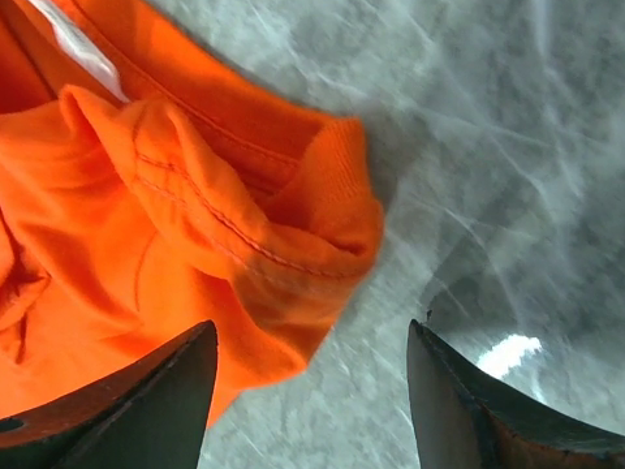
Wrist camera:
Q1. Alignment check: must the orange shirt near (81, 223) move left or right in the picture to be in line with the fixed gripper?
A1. right

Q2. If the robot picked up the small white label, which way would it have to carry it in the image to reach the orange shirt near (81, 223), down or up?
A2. down

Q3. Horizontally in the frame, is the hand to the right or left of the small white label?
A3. right

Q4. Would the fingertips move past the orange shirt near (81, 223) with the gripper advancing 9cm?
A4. yes

